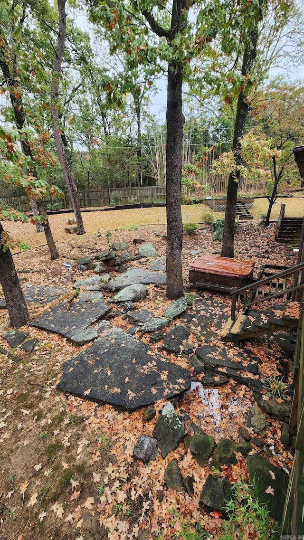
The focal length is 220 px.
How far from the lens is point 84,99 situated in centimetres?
1609

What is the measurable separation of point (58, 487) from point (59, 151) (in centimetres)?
1015

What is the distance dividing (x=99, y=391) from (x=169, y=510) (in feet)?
5.33

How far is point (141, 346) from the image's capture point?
4.16m

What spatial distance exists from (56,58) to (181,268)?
8875 mm

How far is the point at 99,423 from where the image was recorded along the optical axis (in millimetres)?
3004

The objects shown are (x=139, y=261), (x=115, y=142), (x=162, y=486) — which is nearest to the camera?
(x=162, y=486)

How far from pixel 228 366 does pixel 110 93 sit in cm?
487

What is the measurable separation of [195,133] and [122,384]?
20319mm

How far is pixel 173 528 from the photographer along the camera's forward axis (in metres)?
2.06

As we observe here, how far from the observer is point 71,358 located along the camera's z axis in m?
4.01

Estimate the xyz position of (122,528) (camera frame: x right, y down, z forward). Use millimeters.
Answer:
(-278, 2468, 2082)

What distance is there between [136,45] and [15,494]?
5.63 meters

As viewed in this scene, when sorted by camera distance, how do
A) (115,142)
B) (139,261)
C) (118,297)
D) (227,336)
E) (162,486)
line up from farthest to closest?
(115,142) > (139,261) > (118,297) > (227,336) > (162,486)

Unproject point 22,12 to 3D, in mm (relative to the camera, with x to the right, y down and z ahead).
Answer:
(-4449, -8866, 7508)

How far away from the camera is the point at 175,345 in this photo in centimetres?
422

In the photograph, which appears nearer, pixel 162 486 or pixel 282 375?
pixel 162 486

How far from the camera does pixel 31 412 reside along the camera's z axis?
3.19 metres

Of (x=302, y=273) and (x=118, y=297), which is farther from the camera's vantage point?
(x=118, y=297)

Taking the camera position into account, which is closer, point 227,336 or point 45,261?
point 227,336

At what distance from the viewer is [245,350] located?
4086mm

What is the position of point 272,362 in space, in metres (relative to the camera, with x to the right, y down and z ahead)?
(2.11, 1.61, 3.81)

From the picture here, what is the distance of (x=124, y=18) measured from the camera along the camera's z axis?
9.05 feet
